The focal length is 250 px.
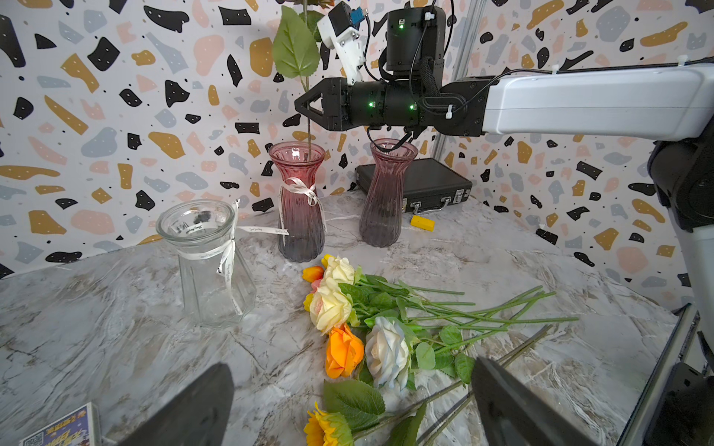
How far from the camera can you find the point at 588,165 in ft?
2.07

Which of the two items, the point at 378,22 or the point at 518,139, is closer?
the point at 378,22

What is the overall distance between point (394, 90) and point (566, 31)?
1.967 ft

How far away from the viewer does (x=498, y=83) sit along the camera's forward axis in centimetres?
27.3

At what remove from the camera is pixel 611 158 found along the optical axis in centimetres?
59.3

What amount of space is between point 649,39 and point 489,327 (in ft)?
2.07

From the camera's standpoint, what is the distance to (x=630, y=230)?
59.7 centimetres

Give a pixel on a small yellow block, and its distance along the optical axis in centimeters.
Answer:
(422, 223), 65.9 centimeters

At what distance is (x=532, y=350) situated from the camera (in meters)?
0.43

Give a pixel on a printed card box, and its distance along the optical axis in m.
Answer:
[58,428], 0.295 m

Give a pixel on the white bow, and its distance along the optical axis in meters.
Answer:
(301,188), 0.437 meters

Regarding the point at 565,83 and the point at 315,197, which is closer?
the point at 565,83

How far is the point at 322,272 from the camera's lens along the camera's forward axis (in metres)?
0.49

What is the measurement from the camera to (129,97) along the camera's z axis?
42.0 cm

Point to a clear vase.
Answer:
[208, 262]

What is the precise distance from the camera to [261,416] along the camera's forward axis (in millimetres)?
327

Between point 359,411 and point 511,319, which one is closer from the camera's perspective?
point 359,411

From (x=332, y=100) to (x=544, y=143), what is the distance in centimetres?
66.3

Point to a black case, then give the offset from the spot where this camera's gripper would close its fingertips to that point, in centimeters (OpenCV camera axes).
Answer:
(417, 181), offset (18.7, -18.7, 62.6)

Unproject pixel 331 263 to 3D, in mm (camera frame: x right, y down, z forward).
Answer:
(-37, 51, 434)

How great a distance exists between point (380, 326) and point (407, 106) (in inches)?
11.13

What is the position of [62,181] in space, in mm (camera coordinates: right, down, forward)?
(-486, -81, 419)
